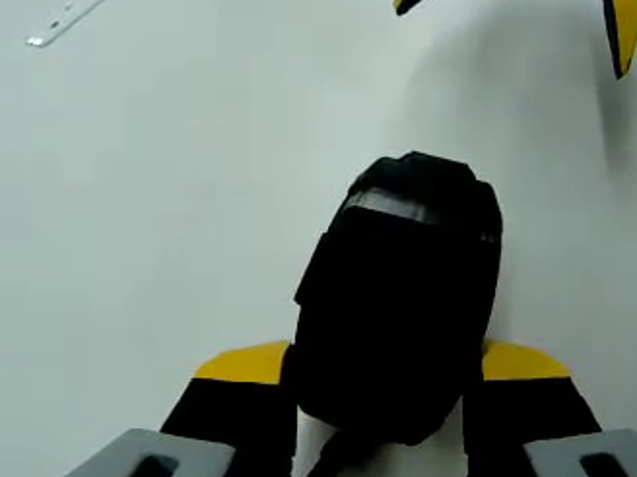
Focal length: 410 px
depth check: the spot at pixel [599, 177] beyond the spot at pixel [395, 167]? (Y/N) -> Y.
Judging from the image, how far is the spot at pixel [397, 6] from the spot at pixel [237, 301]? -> Around 17.7 cm.
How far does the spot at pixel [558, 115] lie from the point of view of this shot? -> Around 21.6 cm.
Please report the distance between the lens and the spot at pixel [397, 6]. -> Around 20.1 cm.
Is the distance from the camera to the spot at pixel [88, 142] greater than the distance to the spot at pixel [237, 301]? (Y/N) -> Y.
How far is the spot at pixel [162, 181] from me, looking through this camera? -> Around 21.4 cm.
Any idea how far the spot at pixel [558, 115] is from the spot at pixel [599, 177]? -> Around 5.2 cm.
